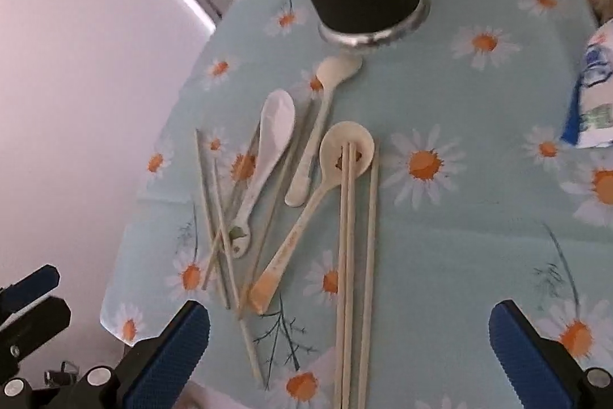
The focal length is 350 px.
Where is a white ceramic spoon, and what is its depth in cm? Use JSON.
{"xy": [279, 113], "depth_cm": 27.8}
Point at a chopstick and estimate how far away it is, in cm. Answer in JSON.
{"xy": [373, 177], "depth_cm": 24.9}
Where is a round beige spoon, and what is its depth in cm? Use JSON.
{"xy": [342, 133], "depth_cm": 25.7}
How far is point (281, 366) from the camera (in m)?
0.221
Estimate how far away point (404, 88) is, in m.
0.275
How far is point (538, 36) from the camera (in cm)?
25.0
